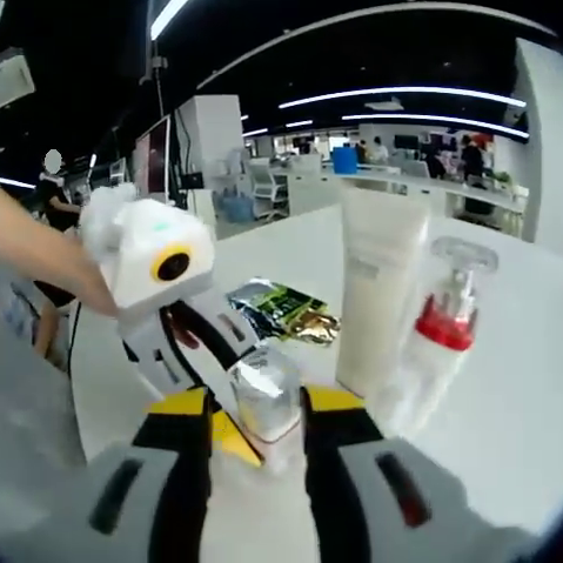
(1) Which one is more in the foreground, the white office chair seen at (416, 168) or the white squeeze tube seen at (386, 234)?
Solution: The white squeeze tube
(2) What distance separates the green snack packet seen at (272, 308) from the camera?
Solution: Approximately 35.5cm
